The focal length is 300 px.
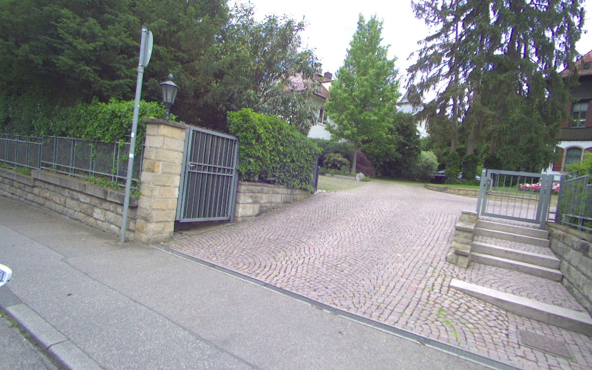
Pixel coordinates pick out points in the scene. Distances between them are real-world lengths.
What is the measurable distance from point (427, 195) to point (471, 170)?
1097 centimetres

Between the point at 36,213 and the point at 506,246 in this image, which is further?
the point at 36,213

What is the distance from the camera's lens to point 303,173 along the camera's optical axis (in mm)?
8937

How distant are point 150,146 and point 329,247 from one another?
3.59 m

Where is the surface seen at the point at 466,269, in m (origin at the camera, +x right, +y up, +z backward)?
(2.75, -1.19, -4.94)

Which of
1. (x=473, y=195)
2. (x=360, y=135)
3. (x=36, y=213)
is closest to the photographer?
(x=36, y=213)

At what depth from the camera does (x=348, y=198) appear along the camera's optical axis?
951 cm

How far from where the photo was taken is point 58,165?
25.0 ft

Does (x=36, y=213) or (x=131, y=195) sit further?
(x=36, y=213)

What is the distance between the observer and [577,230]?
17.4 feet

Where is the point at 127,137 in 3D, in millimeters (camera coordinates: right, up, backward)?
(-3292, 1039, -5897)

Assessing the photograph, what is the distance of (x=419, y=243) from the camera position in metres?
5.94

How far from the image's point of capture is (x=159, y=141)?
5.15 meters

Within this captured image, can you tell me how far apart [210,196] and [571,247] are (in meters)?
6.54

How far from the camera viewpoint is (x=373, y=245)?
228 inches

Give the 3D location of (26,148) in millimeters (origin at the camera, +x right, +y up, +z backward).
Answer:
(-7858, 1247, -8844)

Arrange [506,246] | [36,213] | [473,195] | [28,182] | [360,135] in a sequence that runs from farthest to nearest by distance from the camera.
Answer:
[360,135] → [473,195] → [28,182] → [36,213] → [506,246]

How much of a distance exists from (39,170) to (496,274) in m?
10.7

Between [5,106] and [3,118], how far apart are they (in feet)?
1.21

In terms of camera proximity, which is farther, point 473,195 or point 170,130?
point 473,195

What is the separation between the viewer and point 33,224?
612cm

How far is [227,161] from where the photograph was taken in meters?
6.64

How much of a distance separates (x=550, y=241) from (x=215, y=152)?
714 cm
